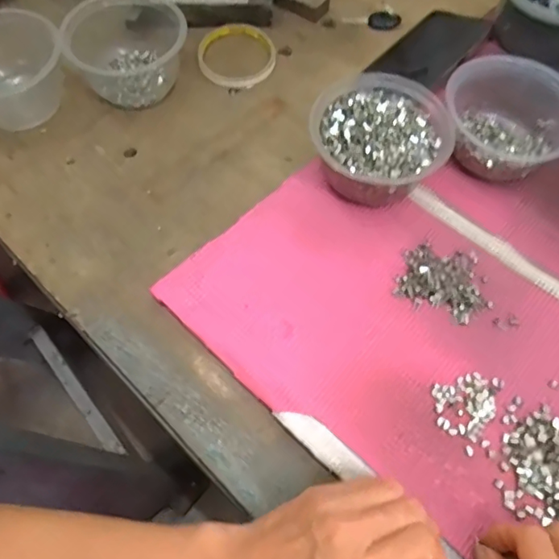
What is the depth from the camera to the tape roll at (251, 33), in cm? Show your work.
Opposite edges: (197, 57), (276, 57)
Physical span parallel to the image plane ≈ 8.4 cm
Apparent span = 276 - 197 = 79 px
Focal length ≈ 530 px
Distance = focal length * physical span / apparent span = 530 * 8.4 / 79 = 56.4 cm
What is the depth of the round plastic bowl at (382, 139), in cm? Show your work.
Opposite edges: (310, 137), (455, 137)
Physical span parallel to the image plane ≈ 12.6 cm
Apparent span = 455 - 310 = 145 px
Distance = focal length * physical span / apparent span = 530 * 12.6 / 145 = 46.1 cm
